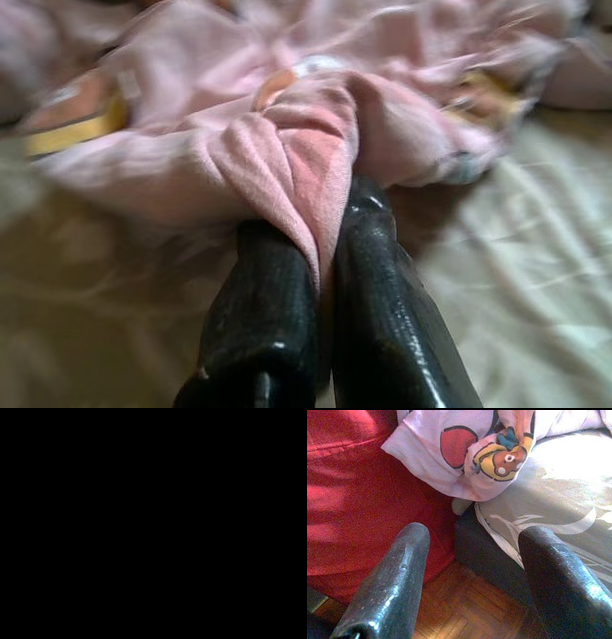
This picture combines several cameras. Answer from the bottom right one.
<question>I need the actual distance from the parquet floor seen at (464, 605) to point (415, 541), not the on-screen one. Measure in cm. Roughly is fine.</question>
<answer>54</answer>
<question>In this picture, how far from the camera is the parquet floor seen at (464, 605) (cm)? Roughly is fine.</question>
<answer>56</answer>
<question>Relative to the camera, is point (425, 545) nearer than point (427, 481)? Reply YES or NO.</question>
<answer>YES</answer>
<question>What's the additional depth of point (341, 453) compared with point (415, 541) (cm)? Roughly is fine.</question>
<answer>17</answer>
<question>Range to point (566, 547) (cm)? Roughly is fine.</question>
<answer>7</answer>
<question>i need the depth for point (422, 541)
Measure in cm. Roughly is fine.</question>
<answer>9</answer>
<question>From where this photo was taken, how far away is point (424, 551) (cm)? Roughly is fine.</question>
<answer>9</answer>
